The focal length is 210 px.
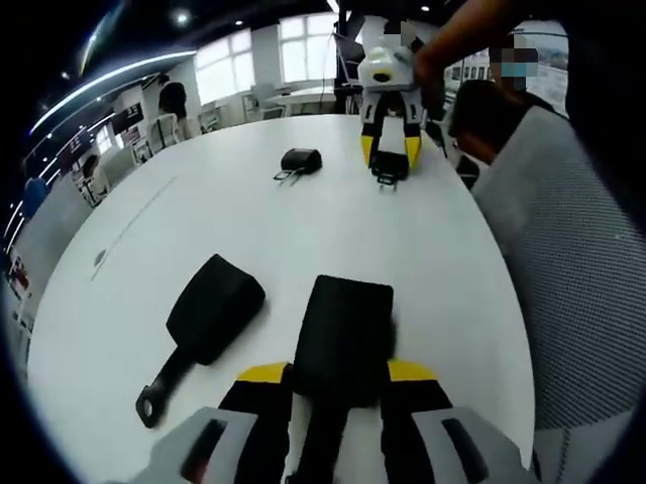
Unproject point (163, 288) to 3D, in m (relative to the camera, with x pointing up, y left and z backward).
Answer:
(-0.032, 0.174, -0.167)

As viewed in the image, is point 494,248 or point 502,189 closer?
point 494,248

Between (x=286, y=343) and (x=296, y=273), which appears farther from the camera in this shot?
(x=296, y=273)

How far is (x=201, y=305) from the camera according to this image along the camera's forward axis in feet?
0.412

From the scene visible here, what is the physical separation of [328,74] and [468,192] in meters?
4.063

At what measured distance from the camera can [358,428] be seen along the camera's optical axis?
0.312ft

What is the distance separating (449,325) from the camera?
134 mm

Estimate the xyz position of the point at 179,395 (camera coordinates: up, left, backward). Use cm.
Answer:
(-10.2, 11.3, -10.2)

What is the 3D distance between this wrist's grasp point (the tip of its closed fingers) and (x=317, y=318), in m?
0.028

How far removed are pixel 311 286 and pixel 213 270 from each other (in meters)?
0.077

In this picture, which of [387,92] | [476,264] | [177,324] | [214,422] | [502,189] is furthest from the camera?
[387,92]

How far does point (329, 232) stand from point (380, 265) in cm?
6.0

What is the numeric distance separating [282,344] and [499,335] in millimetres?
164

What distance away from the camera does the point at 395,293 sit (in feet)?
0.510

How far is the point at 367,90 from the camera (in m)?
0.249

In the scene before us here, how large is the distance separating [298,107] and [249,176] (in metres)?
2.186

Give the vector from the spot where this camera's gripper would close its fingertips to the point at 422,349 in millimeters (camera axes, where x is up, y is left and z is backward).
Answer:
(-3, -56, -9)

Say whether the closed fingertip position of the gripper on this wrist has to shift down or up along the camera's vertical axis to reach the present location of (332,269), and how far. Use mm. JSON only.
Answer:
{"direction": "up", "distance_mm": 49}

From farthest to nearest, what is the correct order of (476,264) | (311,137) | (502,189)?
(311,137) > (502,189) > (476,264)

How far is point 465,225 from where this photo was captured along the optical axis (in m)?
0.204

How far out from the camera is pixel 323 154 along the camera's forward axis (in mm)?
339

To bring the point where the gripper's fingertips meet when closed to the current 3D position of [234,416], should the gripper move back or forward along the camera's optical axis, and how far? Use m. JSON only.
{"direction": "back", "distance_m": 0.066}

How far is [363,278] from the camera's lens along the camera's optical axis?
16.6cm

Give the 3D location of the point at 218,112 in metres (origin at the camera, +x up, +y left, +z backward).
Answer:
(2.952, 2.312, -3.120)

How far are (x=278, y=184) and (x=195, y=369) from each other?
247mm

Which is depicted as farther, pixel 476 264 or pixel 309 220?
pixel 309 220

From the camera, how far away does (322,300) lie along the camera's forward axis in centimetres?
12.2
